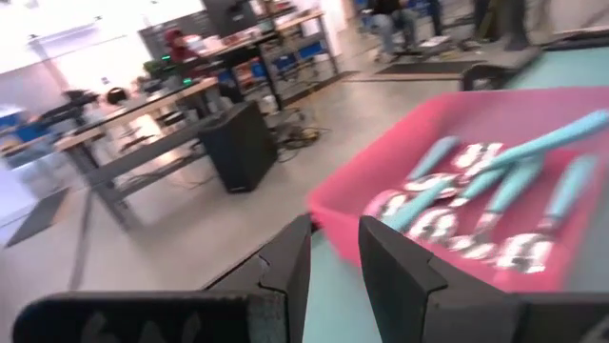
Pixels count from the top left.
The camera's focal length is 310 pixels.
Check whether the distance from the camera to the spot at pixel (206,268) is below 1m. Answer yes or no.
No
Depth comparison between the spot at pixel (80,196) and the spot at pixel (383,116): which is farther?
Of the spot at pixel (80,196) and the spot at pixel (383,116), the one sitting further away is the spot at pixel (80,196).
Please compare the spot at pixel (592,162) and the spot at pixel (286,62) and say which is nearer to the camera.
Of the two, the spot at pixel (592,162) and the spot at pixel (286,62), the one nearest the camera is the spot at pixel (592,162).
